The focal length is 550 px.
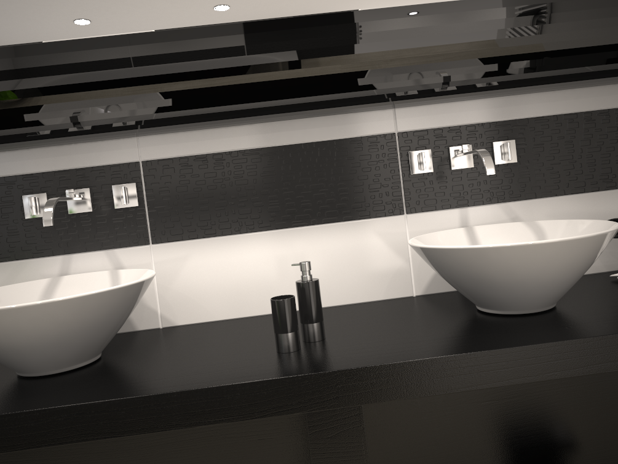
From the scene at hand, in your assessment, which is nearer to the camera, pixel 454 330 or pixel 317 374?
pixel 317 374

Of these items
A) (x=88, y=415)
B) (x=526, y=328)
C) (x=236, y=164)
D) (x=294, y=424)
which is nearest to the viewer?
(x=88, y=415)

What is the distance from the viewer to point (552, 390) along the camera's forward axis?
1.71 m

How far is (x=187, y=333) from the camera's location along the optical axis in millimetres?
1708

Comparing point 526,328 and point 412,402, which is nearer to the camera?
point 526,328

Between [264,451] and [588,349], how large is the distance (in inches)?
38.3

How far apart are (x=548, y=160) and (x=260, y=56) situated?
104 centimetres

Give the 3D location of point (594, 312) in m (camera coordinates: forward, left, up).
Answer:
(1.41, -0.73, -0.21)

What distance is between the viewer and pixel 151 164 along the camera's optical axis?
179cm

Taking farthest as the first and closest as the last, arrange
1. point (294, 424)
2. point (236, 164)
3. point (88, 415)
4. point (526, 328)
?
point (236, 164) → point (294, 424) → point (526, 328) → point (88, 415)

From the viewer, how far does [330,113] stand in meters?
1.77

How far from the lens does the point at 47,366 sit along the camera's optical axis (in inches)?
54.3

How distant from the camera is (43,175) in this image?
1.78 meters

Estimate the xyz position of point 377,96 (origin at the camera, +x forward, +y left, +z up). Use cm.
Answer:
(168, -21, 42)

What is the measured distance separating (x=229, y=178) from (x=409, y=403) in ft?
3.00

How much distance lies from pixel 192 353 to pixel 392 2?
44.3 inches

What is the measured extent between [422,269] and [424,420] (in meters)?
0.48

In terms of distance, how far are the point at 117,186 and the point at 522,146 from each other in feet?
4.48

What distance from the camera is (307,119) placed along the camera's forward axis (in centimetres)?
181

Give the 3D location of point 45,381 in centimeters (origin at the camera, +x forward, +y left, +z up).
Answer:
(137, 65, -37)

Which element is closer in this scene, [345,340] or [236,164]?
[345,340]

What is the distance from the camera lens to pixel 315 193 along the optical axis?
1.82 m

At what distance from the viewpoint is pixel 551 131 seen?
1.85 meters
